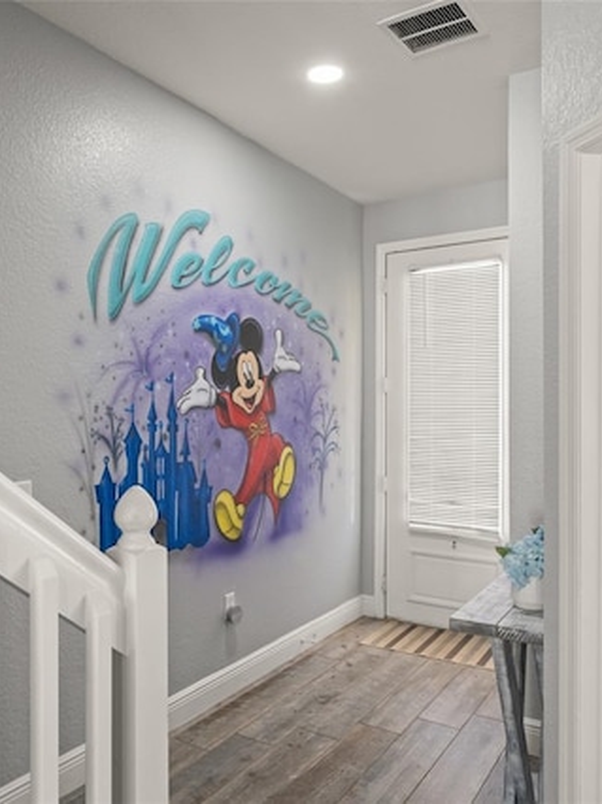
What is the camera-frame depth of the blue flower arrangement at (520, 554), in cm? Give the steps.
Opposite edges: (498, 554), (544, 531)
True size parallel to the image plane ~ 17.4 cm
Size in pixels = sqrt((544 - 498)**2 + (554 - 531)**2) = 51 px
Focal length ~ 680 px
Distance from the camera = focal length * true size / size in pixels = 680 * 17.4 / 51 = 232.0 cm
